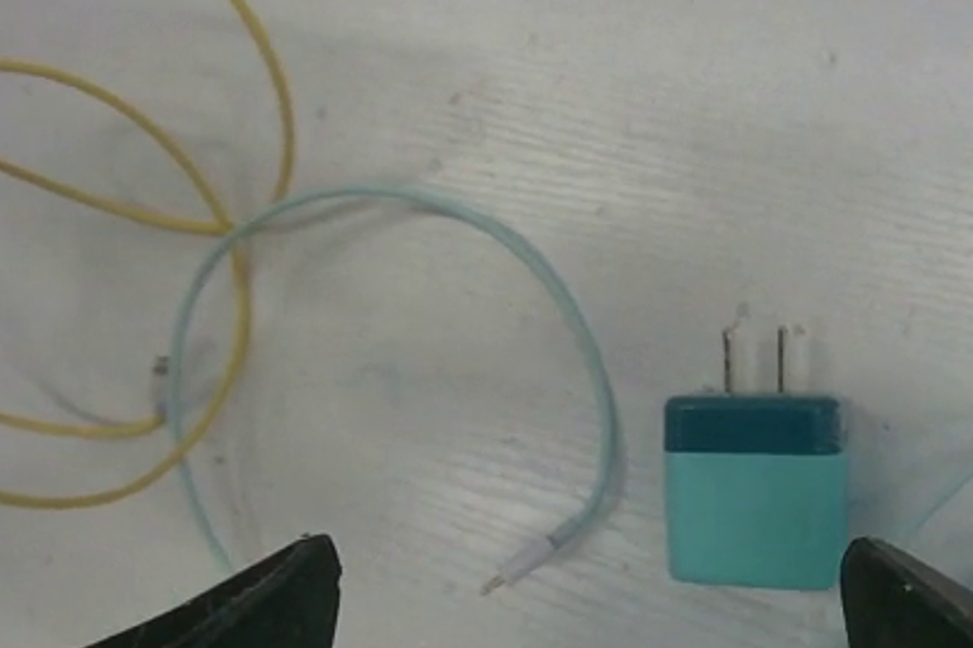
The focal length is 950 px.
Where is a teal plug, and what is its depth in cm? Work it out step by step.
Pixel: (752, 458)
Endpoints: (665, 458), (846, 458)
Size in pixels = 846 − 665 = 181 px
True size ≈ 4.1 cm
Distance = focal length × true size / size in pixels = 950 × 4.1 / 181 = 21.5 cm
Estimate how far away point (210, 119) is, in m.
0.29
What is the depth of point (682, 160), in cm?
24.2
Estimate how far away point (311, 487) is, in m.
0.29
